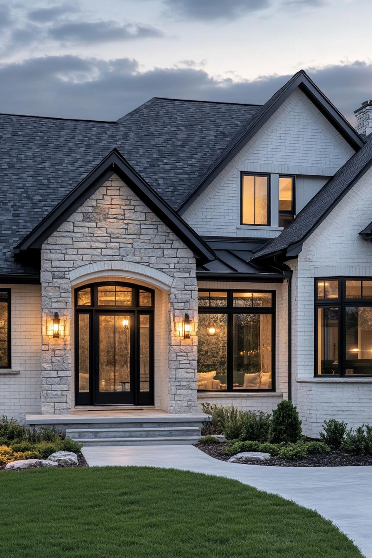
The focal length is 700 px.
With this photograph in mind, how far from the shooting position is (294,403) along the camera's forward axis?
16547mm

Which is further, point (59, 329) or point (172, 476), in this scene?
point (59, 329)

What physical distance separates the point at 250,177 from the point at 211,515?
1210 centimetres

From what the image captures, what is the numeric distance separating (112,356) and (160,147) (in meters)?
6.63

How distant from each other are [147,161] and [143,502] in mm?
12505

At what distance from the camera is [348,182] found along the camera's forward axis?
16578 mm

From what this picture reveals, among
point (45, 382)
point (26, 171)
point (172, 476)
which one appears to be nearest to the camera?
point (172, 476)

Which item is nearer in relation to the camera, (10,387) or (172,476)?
(172,476)

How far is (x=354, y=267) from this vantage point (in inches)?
635

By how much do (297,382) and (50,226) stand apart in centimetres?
663

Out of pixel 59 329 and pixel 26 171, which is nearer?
pixel 59 329

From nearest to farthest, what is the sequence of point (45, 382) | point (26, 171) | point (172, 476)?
1. point (172, 476)
2. point (45, 382)
3. point (26, 171)

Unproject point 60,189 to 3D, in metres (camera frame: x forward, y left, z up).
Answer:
(18.41, 3.30, 2.35)

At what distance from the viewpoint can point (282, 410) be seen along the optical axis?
13789 mm

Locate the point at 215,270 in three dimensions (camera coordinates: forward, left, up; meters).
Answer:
(17.00, -0.71, 0.20)

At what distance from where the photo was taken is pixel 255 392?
17344 millimetres

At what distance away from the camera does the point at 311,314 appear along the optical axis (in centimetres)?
1628

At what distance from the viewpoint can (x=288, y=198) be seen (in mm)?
19094

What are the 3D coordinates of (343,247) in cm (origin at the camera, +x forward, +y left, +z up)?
(1627, -366, 74)

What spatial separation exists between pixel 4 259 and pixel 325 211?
749 centimetres

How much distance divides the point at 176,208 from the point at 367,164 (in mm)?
4923

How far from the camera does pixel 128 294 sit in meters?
17.4

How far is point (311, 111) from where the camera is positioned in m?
19.5
